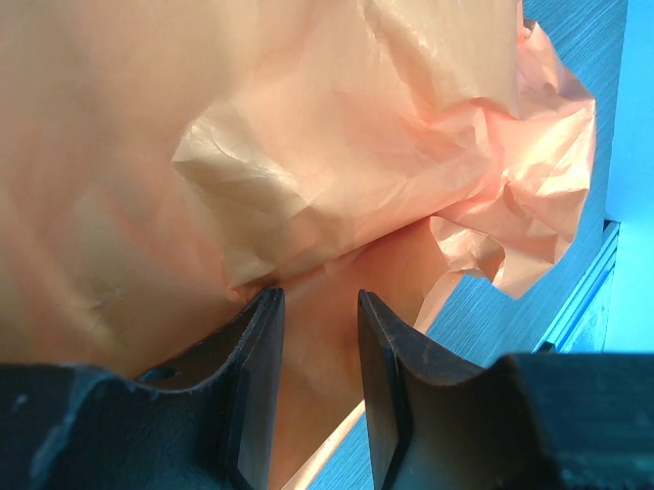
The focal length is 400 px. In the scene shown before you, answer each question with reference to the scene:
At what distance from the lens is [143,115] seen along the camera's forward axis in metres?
0.10

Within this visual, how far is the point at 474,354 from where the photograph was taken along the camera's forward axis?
0.33m

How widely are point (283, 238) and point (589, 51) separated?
33.9 cm

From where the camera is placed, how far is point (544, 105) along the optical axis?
16.6cm

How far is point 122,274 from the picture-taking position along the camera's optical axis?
10.9 cm

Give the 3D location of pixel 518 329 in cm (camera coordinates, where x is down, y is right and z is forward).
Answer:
(7.8, 18.1, 37.8)

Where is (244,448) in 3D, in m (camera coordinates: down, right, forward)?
(0.039, -0.016, 0.078)

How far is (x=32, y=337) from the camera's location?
10.0 centimetres

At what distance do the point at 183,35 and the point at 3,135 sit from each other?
0.160 ft

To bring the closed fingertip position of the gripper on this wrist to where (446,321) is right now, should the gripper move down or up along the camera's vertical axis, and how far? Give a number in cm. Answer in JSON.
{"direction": "down", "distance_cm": 3.3}

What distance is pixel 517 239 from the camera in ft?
0.56

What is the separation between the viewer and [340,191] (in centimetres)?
13.1

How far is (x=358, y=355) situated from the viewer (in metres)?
0.15

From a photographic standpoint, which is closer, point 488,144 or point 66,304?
point 66,304

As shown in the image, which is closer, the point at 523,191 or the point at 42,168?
the point at 42,168

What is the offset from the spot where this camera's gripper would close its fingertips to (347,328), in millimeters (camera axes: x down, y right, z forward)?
(13, 11, 4)

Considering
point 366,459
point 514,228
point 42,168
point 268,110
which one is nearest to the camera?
point 42,168

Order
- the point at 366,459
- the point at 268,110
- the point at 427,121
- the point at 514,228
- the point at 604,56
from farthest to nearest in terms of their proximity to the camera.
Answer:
1. the point at 604,56
2. the point at 366,459
3. the point at 514,228
4. the point at 427,121
5. the point at 268,110

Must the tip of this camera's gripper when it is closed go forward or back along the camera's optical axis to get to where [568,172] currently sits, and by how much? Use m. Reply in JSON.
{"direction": "forward", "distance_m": 0.026}

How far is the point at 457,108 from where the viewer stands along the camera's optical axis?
13.9 cm

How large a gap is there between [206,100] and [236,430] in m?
0.09

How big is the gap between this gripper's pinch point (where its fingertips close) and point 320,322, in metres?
0.01

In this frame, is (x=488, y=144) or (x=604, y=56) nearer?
(x=488, y=144)

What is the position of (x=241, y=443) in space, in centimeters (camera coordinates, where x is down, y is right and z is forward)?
(3.7, -1.6, 7.5)

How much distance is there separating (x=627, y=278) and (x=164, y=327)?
0.66 meters

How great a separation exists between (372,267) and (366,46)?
3.15 inches
